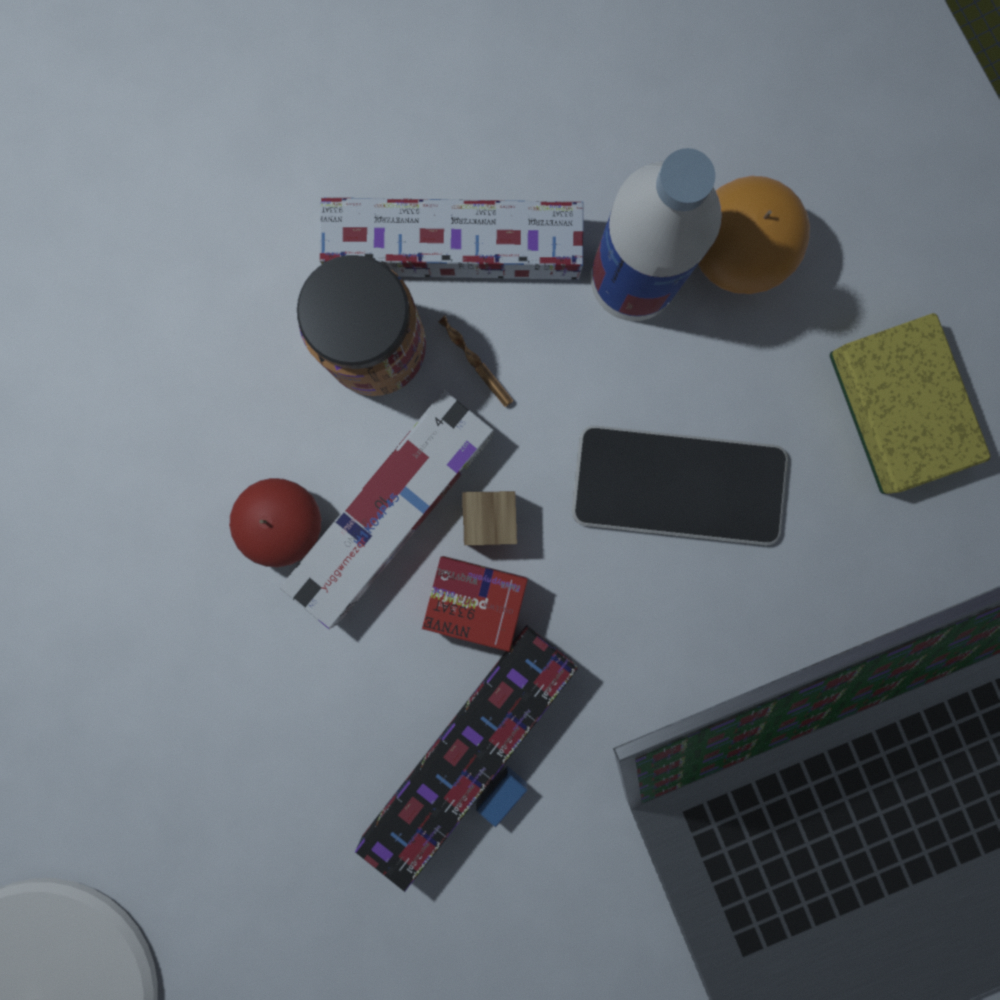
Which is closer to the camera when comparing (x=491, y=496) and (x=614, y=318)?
(x=491, y=496)

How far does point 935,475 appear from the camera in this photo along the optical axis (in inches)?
25.62

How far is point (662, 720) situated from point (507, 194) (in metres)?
0.410

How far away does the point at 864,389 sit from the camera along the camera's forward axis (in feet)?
2.143

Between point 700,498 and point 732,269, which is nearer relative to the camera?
point 732,269

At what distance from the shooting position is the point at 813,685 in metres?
0.488

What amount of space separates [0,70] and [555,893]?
74.5 cm

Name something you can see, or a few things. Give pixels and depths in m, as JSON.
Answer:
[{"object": "phone", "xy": [679, 485], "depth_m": 0.670}, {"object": "jar", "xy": [361, 324], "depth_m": 0.572}]

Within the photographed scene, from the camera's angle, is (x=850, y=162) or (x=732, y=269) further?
(x=850, y=162)

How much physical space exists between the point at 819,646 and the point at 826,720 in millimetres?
65

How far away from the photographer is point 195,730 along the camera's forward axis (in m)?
0.670

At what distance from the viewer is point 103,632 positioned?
673 millimetres

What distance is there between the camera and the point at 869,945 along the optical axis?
25.70 inches

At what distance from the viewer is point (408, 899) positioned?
665 mm

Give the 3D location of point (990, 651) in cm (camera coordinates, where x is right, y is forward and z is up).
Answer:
(34.0, 63.0, -10.5)

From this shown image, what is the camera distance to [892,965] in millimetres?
652

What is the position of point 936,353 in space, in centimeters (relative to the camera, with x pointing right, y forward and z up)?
(31.4, 65.4, 10.5)

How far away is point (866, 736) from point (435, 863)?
327 mm
